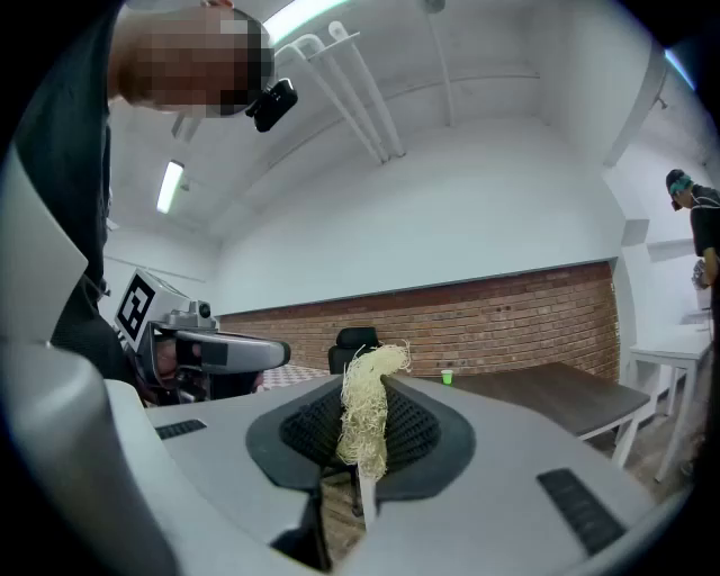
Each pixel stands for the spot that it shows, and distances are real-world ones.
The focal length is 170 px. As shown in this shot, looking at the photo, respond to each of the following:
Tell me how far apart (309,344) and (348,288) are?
0.838 meters

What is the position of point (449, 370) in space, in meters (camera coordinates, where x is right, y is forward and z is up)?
(0.633, 1.095, -0.583)

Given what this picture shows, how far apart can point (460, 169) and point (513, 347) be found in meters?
1.676

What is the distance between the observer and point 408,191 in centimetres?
150.9

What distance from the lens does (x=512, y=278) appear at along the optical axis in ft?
3.753

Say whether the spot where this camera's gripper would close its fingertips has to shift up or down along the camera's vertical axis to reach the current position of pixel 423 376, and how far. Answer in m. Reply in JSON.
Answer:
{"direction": "down", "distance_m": 0.663}

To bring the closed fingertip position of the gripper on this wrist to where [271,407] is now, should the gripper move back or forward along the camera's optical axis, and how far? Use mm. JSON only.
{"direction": "back", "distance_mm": 49}

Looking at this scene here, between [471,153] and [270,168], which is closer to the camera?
[471,153]

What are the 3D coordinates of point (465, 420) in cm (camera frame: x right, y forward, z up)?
(3.8, 4.9, -4.8)

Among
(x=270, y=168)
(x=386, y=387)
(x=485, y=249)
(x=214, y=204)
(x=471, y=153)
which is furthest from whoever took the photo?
(x=214, y=204)

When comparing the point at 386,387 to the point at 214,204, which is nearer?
the point at 386,387

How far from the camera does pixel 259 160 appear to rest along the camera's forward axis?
1.929 meters

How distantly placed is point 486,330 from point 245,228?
3946 millimetres

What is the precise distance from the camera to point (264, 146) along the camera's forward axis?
5.792 feet

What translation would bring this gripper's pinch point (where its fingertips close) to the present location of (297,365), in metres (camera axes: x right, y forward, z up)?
(-0.773, 1.788, -0.848)

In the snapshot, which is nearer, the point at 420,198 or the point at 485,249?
the point at 485,249

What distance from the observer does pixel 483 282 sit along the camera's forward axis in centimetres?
124.2

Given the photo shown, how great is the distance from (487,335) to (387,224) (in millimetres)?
1300

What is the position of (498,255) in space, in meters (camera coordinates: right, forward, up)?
(1.052, 1.095, 0.267)

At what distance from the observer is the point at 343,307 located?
1.750 meters

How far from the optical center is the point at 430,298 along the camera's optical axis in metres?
1.403

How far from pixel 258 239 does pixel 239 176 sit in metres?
1.110

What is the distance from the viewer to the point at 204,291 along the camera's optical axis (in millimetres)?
2848

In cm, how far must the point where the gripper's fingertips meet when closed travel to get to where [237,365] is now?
9.8

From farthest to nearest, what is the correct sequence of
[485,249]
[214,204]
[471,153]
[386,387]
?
[214,204], [471,153], [485,249], [386,387]

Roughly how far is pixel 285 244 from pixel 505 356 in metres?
2.677

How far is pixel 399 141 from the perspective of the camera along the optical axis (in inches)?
58.92
